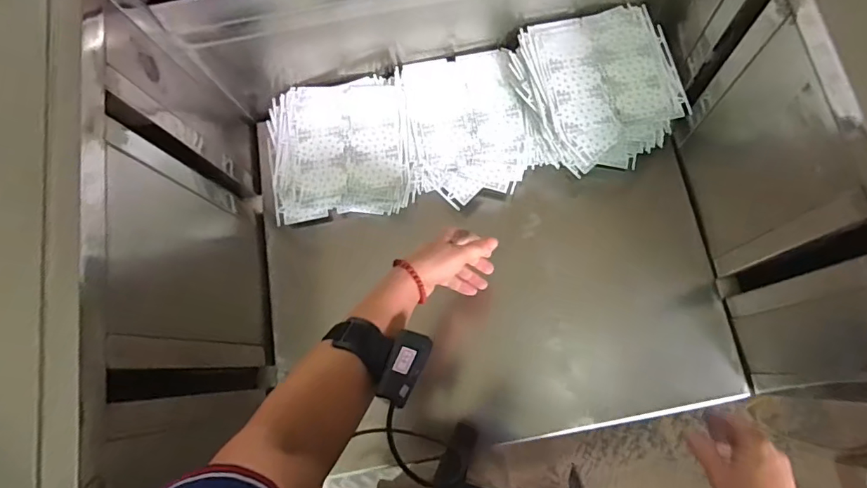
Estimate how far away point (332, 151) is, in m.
0.743
